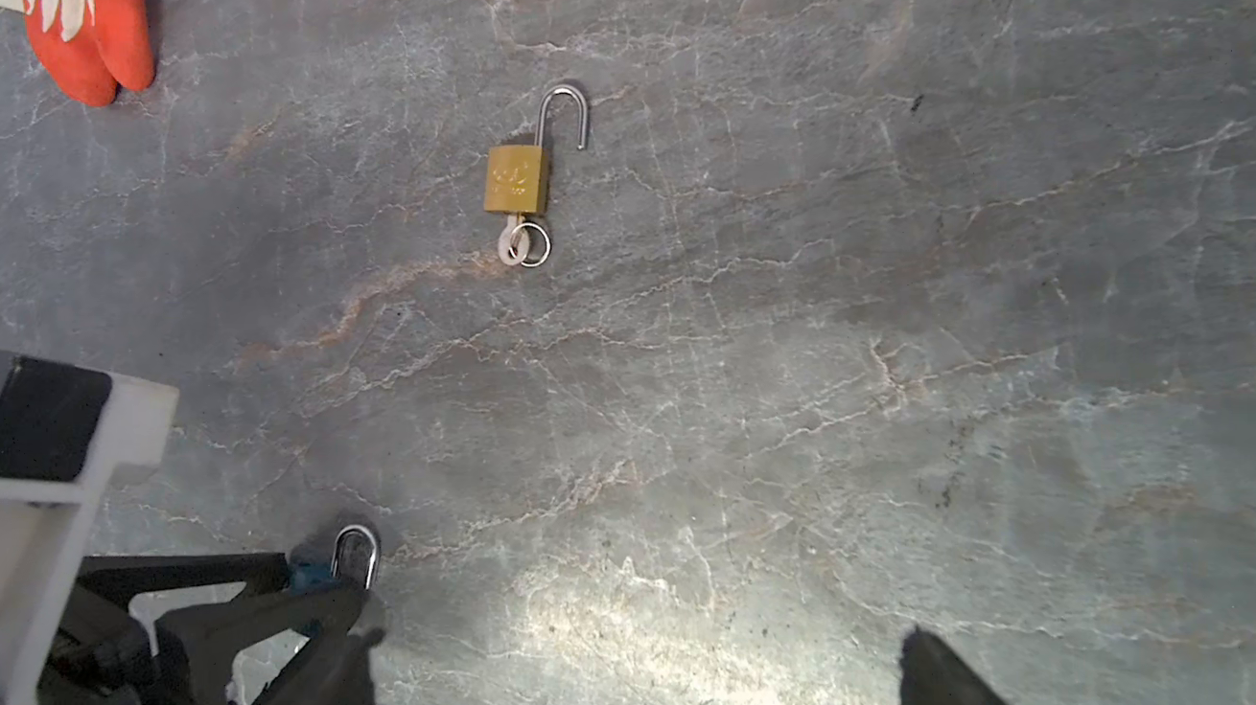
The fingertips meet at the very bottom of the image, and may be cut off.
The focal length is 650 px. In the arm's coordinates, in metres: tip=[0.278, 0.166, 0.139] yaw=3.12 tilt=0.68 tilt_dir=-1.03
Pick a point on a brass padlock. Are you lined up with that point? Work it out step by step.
Brass padlock: pixel (517, 179)
Spot straight below the gripper: (784, 505)
Offset right in the picture ~ -0.097 m
Offset up in the picture ~ 0.111 m
Picture right, in the arm's axes = (cos(yaw), sin(yaw)) = (cos(3.12), sin(3.12)) = (-1.000, 0.022)
Picture up, in the arm's axes = (-sin(yaw), cos(yaw)) = (-0.022, -1.000)
Move = offset right * picture right + offset up * picture up = -0.097 * (-1.000, 0.022) + 0.111 * (-0.022, -1.000) = (0.095, -0.113) m
New position = tip + move = (0.278, 0.166) + (0.095, -0.113) = (0.373, 0.053) m
Distance to move = sqrt(0.095**2 + (-0.113)**2) = 0.148 m
Lined up (within 0.02 m)? 0.148 >= 0.02, so no
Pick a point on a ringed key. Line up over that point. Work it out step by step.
Ringed key: pixel (523, 243)
Spot straight below the gripper: (784, 505)
Offset right in the picture ~ -0.098 m
Offset up in the picture ~ 0.088 m
Picture right, in the arm's axes = (cos(yaw), sin(yaw)) = (cos(3.12), sin(3.12)) = (-1.000, 0.022)
Picture up, in the arm's axes = (-sin(yaw), cos(yaw)) = (-0.022, -1.000)
Move = offset right * picture right + offset up * picture up = -0.098 * (-1.000, 0.022) + 0.088 * (-0.022, -1.000) = (0.096, -0.090) m
New position = tip + move = (0.278, 0.166) + (0.096, -0.090) = (0.374, 0.076) m
Distance to move = sqrt(0.096**2 + (-0.090)**2) = 0.132 m
Lined up before moving (within 0.02 m)? 0.132 >= 0.02, so no
